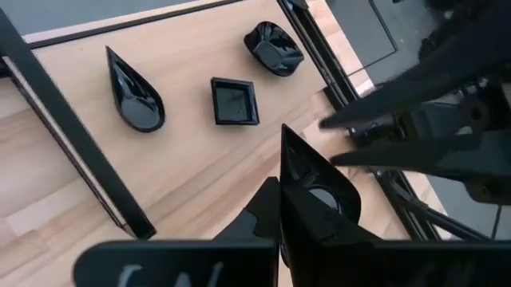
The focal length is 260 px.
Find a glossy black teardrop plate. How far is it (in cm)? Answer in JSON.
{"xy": [313, 177], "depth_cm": 11.2}
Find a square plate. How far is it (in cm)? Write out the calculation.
Location: (233, 101)
Edges: (213, 101), (255, 101)
Apparent size = 255 - 213 = 42 px
Real size ≈ 5.8 cm
Depth = focal length · real size / apparent size = 260 · 5.8 / 42 = 35.9 cm
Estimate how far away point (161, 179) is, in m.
0.291
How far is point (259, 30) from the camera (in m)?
0.387
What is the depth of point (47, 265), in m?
0.257
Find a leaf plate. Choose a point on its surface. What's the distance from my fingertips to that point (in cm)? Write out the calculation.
Where the fingertips would meet: at (281, 191), depth ≈ 11.0 cm
Leaf plate: at (273, 48), depth ≈ 39.2 cm
Ahead = object depth - fingertip depth = 39.2 - 11.0 = 28.2 cm
Right of the fingertips ≈ 1.4 cm
Down from the fingertips ≈ -16.8 cm
Straight-line distance = √(ahead² + right² + down²) = √(28.2² + 1.4² + (-16.8)²) = 32.9 cm
